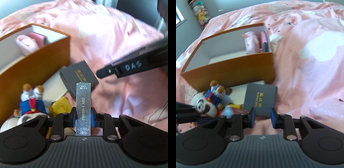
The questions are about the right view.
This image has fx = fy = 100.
I need to know which of the orange box at x=234, y=72 and the spot at x=327, y=110 is farther from the camera.
Answer:
the orange box at x=234, y=72
What's the camera's distance to the pink bedspread at x=316, y=84? (in inches) A rough figure will do. Write numbers in words.
Answer:
eight inches
How far is the spot at x=321, y=35 from where the picture was taken? (in inches) A rough figure will do. Write numbers in words.
Answer:
eight inches
The spot at x=315, y=47 vs the pink pouch at x=251, y=42, which is nearer the lens?
Answer:
the spot at x=315, y=47
Which is farther out, the spot at x=281, y=5 or the spot at x=252, y=63?
Answer:
the spot at x=281, y=5
Camera-wise, the spot at x=253, y=57 or the spot at x=325, y=119, which is closer?
Answer:
the spot at x=325, y=119
Checking: how far is the spot at x=325, y=119 from the pink bedspread at x=316, y=84? (in inches) A rough figure will do. Write numbers in words.
Answer:
four inches
